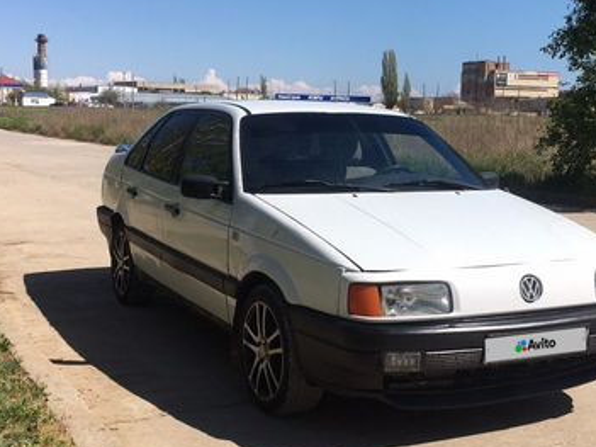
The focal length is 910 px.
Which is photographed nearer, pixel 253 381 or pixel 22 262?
pixel 253 381

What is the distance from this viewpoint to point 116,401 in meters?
5.00

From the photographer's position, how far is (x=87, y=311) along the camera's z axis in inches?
280

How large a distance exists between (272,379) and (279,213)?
2.73 feet

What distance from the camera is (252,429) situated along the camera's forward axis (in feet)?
14.9

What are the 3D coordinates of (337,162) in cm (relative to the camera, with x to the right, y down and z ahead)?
(23, -36, 533)

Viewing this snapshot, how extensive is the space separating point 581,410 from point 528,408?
28 centimetres

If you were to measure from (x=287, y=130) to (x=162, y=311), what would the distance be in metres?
2.26

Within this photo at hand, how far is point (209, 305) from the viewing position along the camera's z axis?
5315 millimetres

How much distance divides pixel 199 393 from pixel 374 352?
1.57m

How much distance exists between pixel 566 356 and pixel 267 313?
1459 millimetres

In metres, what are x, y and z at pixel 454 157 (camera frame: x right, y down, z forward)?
(1.00, -0.42, 5.81)

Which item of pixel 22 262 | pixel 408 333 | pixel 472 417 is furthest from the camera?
pixel 22 262

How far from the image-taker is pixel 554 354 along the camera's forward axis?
4.13m

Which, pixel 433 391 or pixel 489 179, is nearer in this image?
pixel 433 391

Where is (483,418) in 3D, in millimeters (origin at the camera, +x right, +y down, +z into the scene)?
(948, 1000, 4629)

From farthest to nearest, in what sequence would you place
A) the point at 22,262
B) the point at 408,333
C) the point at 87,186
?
the point at 87,186
the point at 22,262
the point at 408,333

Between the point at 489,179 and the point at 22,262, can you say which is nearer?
the point at 489,179

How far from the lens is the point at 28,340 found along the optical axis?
5.74 m

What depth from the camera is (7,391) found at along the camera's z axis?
4636mm

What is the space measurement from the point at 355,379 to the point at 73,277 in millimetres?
5065

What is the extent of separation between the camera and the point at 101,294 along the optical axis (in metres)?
7.74

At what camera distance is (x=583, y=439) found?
4.35 meters
